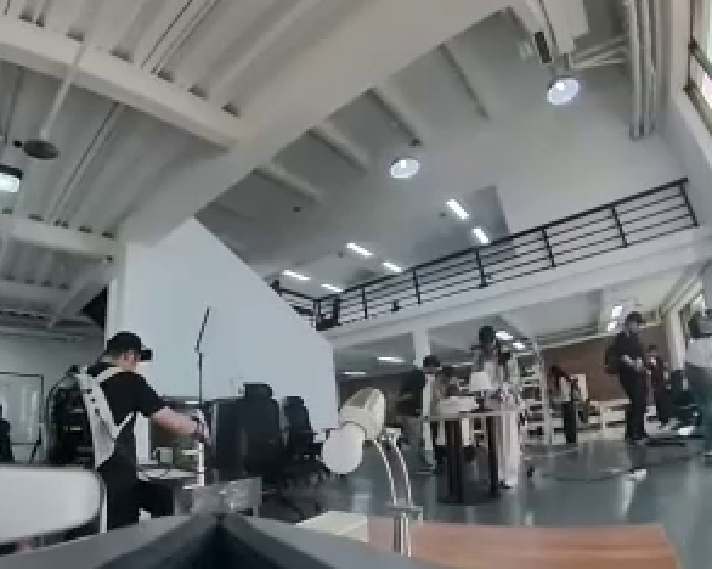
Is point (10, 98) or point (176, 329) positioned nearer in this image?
point (10, 98)

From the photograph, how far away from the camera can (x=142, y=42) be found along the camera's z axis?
152.3cm

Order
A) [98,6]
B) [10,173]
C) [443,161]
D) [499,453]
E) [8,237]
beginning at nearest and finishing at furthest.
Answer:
[98,6] < [10,173] < [8,237] < [499,453] < [443,161]

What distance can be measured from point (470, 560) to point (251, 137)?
2.20 meters

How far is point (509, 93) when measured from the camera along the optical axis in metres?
6.67

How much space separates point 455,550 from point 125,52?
2543 mm

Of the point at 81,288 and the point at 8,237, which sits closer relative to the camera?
the point at 8,237

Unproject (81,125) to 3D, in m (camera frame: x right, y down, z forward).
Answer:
(-1.647, -1.098, 1.845)

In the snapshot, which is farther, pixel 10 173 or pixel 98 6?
pixel 10 173

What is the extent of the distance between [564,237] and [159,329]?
21.900ft

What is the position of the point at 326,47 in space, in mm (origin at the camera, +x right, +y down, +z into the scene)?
(-86, -1232, 1815)

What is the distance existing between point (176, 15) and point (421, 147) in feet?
23.18

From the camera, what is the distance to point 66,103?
5.448ft

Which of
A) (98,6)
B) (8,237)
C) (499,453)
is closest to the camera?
(98,6)

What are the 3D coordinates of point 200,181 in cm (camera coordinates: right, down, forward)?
(-101.6, -73.4, 233.7)

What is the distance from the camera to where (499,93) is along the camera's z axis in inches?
262.90

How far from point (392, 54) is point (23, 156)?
8.025ft

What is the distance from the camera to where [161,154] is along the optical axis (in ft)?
7.64

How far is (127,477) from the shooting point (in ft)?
4.29

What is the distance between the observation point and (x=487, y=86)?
21.284 feet

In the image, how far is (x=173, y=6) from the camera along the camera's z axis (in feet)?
4.65

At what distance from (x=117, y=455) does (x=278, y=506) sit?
1.95 metres

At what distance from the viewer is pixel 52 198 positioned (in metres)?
2.35
